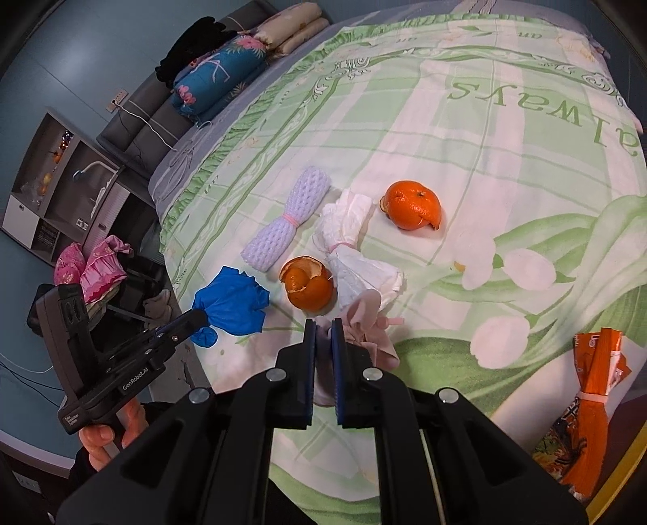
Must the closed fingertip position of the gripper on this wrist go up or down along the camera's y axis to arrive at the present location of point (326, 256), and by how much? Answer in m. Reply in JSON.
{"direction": "up", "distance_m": 0.043}

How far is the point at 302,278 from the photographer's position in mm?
245

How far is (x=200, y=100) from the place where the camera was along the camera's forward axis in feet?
3.426

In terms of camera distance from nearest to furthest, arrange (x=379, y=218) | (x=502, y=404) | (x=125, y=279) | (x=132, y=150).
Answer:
(x=502, y=404)
(x=379, y=218)
(x=125, y=279)
(x=132, y=150)

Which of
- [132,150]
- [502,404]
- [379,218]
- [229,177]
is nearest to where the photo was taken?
[502,404]

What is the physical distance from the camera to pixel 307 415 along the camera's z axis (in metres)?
0.065

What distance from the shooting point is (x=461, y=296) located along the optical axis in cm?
18.3

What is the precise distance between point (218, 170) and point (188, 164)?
1.600 feet

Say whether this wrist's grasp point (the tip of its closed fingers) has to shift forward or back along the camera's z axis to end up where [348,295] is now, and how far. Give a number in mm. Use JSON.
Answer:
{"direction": "forward", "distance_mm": 73}

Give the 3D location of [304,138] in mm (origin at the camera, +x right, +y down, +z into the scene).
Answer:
(-38, -245, 449)

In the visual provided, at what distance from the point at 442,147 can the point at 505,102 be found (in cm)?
14.0

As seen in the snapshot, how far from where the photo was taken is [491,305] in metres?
0.165

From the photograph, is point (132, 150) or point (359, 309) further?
point (132, 150)

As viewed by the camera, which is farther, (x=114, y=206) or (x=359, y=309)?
(x=114, y=206)

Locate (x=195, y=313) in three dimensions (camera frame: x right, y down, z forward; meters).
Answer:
(-0.118, 0.047, 0.204)

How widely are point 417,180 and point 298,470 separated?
335 mm

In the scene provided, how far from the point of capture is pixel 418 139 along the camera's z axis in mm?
288

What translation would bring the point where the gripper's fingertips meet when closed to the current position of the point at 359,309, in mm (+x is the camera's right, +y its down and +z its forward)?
(21, -9, 16)

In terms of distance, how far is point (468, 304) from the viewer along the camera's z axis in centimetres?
17.6

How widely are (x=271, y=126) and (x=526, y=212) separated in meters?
0.614

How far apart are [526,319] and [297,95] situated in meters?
0.729

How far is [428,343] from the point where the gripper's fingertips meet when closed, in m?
0.103

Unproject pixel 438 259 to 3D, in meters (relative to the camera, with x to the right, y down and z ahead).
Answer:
(0.105, -0.003, 0.210)

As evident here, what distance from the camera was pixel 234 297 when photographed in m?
0.225

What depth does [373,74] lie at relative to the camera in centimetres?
42.6

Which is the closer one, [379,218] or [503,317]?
[503,317]

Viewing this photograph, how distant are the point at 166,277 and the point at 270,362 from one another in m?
1.730
